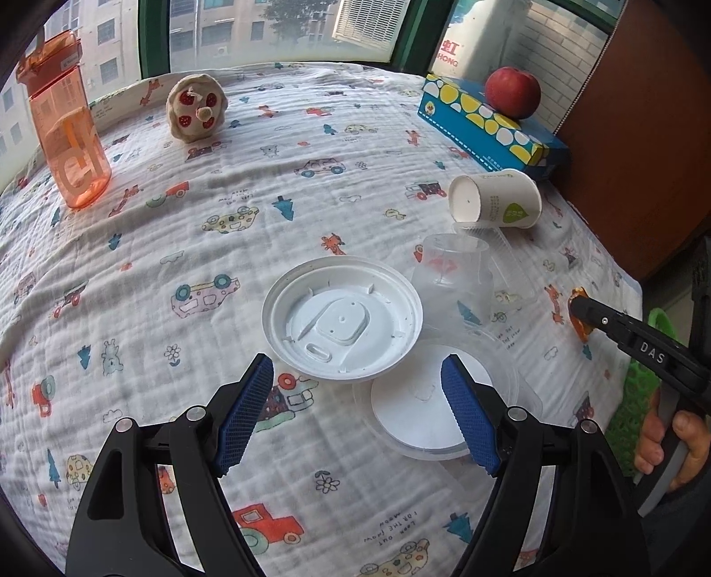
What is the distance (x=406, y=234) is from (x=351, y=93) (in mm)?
349

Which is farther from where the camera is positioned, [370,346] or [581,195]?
[581,195]

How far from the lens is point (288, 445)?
0.14 metres

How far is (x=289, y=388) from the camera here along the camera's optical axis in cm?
15.4

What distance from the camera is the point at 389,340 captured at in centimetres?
16.2

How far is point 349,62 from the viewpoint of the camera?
504 mm

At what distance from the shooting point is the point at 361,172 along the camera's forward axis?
0.28 metres

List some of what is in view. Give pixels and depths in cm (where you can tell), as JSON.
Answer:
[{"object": "clear plastic cup", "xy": [453, 275]}, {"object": "white plastic lid", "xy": [341, 322], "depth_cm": 16.8}, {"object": "orange bottle", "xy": [66, 129]}, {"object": "clear round lid", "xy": [426, 417]}, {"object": "plush toy", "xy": [195, 107], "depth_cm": 21.6}]

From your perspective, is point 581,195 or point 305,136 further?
point 581,195

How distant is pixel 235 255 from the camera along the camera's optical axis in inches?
7.61

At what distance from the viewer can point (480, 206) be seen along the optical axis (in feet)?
0.73

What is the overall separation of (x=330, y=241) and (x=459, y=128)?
29.8 cm

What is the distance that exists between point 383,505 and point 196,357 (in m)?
0.15

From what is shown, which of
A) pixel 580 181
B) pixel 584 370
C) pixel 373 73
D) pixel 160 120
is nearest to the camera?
pixel 584 370

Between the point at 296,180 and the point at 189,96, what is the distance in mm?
171

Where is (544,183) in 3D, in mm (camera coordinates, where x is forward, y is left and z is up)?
(370, -323, 179)

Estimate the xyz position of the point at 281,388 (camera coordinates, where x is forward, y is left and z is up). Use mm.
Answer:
(152, 46, -61)

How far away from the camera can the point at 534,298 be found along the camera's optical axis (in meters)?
0.23
